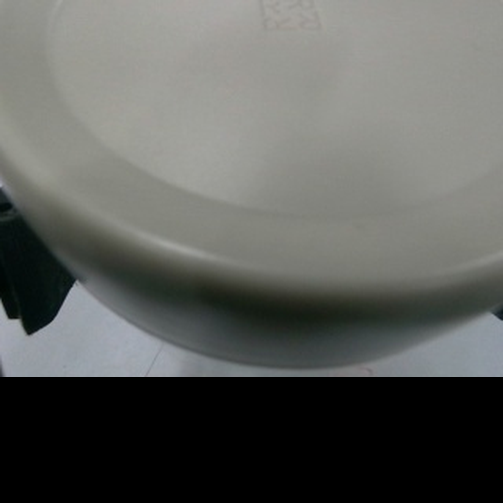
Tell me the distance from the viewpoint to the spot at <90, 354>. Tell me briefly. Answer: Somewhere near 17.8 cm.
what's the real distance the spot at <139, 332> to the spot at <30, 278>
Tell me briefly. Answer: Around 12.6 cm.
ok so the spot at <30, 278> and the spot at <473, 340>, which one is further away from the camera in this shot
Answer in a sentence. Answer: The spot at <473, 340> is more distant.
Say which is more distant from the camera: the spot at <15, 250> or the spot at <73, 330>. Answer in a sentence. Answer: That's the spot at <73, 330>.
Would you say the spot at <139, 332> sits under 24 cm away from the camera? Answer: Yes
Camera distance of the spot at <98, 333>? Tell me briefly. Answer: Roughly 18.4 cm from the viewpoint.
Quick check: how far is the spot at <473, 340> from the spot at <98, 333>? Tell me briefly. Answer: ~21.3 cm
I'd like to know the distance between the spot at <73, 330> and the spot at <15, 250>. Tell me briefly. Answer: Estimated: 13.8 cm.
